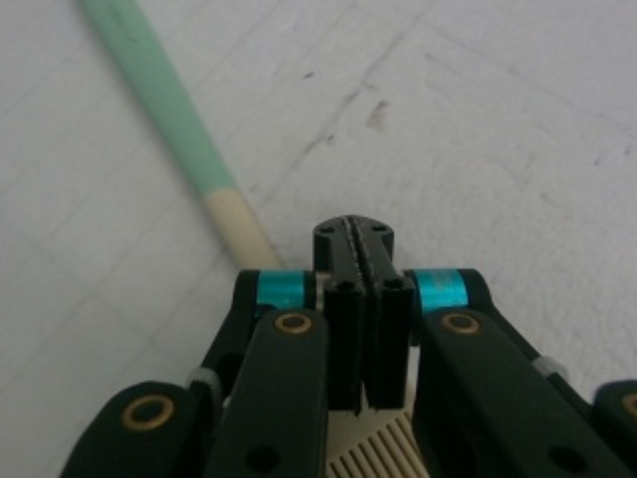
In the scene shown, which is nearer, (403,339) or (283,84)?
(403,339)

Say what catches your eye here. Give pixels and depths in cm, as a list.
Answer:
- stick (172, 112): 12.7 cm

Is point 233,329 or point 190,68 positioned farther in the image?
point 190,68

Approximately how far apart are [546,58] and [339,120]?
0.07 meters

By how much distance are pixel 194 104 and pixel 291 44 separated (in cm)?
3.7

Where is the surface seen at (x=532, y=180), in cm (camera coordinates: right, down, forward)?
(6.2, -1.7, 12.7)

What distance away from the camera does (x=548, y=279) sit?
4.62 inches

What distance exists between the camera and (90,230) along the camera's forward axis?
0.374 ft

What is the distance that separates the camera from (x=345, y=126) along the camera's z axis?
0.423 ft

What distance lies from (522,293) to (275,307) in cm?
7.2

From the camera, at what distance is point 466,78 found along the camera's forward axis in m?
0.14

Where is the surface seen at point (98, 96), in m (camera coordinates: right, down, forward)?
(-0.066, -0.043, 0.127)

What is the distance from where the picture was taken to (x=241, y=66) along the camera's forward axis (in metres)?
0.13

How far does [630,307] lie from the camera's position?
0.381 ft

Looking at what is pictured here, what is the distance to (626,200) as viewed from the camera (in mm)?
127

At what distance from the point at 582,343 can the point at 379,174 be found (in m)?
0.07

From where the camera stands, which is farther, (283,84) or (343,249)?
(283,84)

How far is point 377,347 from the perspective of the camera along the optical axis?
7.6cm
